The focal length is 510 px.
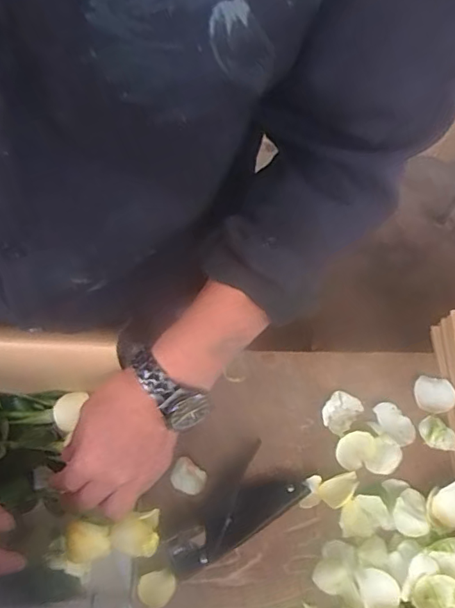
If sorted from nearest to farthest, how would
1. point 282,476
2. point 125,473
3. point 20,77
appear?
point 20,77
point 125,473
point 282,476

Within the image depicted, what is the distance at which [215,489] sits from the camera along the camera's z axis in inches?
19.66

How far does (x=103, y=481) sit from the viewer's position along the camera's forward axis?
0.386m

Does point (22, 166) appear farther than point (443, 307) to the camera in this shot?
No

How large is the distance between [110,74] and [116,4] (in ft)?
0.073

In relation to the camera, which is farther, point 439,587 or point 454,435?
point 454,435

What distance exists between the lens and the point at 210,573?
470 millimetres

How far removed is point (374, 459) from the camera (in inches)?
20.67

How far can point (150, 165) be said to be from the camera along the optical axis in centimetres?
26.7

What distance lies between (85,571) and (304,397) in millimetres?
284

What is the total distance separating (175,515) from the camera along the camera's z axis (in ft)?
1.613

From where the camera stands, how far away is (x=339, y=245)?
346 millimetres

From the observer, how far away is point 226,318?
1.253ft

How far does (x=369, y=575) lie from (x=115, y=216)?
1.340ft

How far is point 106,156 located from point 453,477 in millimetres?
474

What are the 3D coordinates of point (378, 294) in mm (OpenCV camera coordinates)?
(436, -22, 1466)

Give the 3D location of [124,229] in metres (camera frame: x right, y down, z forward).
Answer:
(-0.060, -0.041, 0.300)

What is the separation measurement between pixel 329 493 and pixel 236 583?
130 millimetres

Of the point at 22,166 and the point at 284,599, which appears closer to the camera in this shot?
the point at 22,166

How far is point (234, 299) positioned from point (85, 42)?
0.736ft

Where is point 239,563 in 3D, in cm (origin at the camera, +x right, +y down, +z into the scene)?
(1.2, 25.9, 47.6)

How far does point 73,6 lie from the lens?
0.571ft

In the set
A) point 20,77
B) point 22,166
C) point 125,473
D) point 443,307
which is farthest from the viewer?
point 443,307
